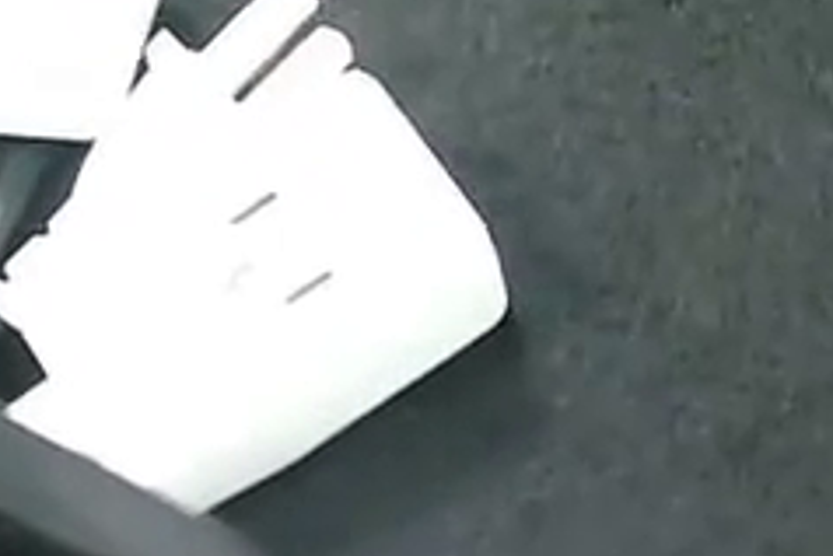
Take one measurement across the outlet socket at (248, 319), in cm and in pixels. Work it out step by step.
Physical span ≈ 4.5 cm
Edge pixels: (112, 124), (330, 436)
Span in the image = sqrt((330 - 112)^2 + (436 - 124)^2) = 381 px
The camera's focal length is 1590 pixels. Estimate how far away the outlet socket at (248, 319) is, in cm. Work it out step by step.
Depth = focal length * physical span / span in the image = 1590 * 4.5 / 381 = 18.8 cm
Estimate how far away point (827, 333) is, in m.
0.18
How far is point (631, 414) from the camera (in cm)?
18.4
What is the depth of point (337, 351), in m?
0.17
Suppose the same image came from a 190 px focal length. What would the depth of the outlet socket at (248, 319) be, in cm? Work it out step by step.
Depth = focal length * physical span / span in the image = 190 * 4.5 / 381 = 2.2 cm
